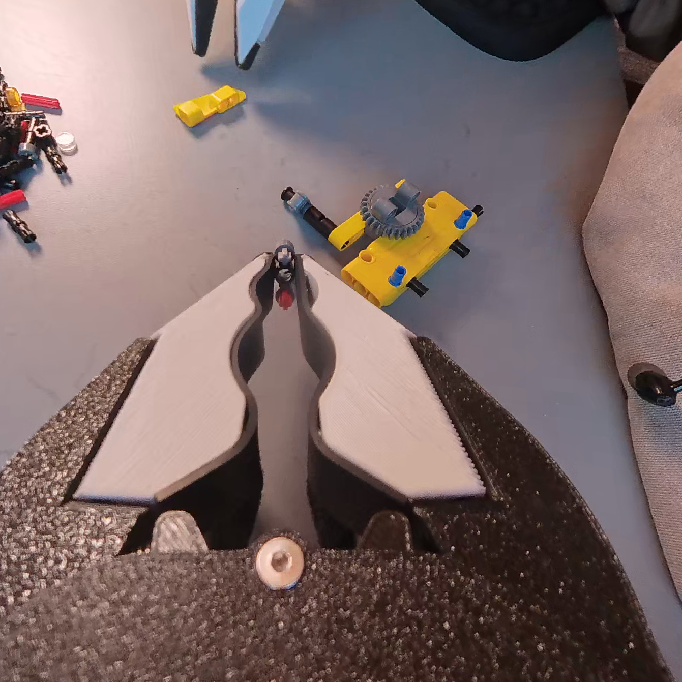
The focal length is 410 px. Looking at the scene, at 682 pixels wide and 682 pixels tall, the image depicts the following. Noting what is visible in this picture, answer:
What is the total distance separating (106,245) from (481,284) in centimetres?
17.6

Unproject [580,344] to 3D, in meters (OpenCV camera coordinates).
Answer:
(0.114, -0.001, 0.216)

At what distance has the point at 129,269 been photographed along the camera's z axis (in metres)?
0.161

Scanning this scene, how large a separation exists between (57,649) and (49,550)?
0.015m

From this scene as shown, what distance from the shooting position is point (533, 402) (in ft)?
0.653

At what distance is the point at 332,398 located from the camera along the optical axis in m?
0.083

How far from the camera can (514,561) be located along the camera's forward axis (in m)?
0.063

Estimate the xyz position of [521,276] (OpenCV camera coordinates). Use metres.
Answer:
(0.090, -0.035, 0.220)

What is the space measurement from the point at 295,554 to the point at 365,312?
0.063m

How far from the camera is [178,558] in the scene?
0.175ft

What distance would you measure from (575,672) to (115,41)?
0.281 metres

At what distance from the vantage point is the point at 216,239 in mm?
177

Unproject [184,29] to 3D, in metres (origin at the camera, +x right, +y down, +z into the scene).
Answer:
(-0.089, -0.177, 0.207)

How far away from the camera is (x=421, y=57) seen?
25.3 cm

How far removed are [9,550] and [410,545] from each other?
56 millimetres

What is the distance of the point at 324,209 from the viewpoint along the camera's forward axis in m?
0.198

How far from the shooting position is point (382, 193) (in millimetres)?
185
